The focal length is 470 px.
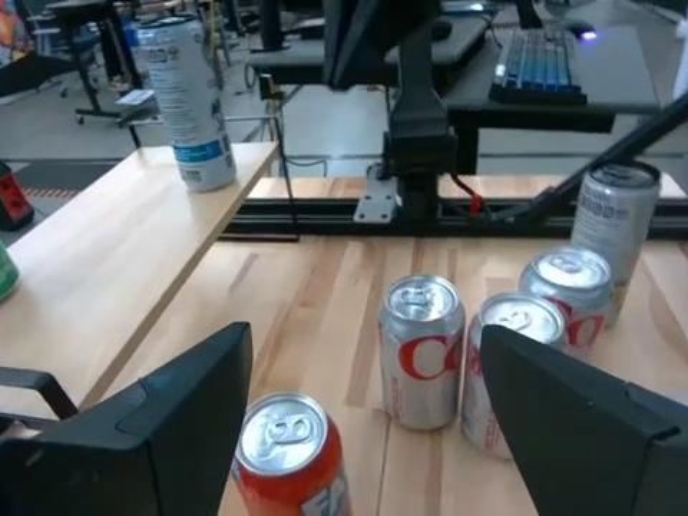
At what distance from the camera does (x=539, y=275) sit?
1.151 ft

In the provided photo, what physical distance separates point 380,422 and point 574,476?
1.120 ft

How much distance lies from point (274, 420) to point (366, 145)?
9.389 ft

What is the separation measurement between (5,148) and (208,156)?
4.32m

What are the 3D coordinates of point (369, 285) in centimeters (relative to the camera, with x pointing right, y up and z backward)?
(2.9, -3.3, -55.3)

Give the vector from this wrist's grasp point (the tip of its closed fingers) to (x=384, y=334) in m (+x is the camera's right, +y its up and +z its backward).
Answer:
(0.024, -0.037, -0.235)

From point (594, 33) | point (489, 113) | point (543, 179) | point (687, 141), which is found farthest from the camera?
point (687, 141)

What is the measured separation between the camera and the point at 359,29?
261 mm

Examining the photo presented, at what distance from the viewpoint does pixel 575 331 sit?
0.35 metres

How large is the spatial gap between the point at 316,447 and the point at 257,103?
13.206 ft

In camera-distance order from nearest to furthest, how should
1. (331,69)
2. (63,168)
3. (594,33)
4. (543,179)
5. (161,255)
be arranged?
(331,69)
(161,255)
(543,179)
(594,33)
(63,168)

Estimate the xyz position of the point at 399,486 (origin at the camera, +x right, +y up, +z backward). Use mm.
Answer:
(41, -173, -351)

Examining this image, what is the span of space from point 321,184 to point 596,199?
0.45 meters

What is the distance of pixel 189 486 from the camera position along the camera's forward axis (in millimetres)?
69

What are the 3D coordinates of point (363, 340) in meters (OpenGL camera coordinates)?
(0.019, -0.085, -0.482)

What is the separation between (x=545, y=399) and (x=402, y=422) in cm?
32.4

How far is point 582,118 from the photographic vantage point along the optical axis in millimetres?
803

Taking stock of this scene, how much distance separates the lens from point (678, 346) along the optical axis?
439 millimetres

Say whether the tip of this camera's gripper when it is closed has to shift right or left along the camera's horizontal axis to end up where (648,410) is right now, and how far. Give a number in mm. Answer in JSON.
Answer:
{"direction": "right", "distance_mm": 37}

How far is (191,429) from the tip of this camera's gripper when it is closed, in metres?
0.05

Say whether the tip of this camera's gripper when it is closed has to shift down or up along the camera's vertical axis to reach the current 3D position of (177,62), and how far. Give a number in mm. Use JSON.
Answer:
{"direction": "up", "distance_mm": 190}

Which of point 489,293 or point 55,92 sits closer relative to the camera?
point 489,293

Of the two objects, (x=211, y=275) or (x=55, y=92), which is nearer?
(x=211, y=275)

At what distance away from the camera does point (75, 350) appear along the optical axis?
0.29 m

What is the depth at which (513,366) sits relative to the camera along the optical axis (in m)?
0.09

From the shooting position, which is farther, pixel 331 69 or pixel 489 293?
pixel 489 293

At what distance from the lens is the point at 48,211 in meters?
2.69
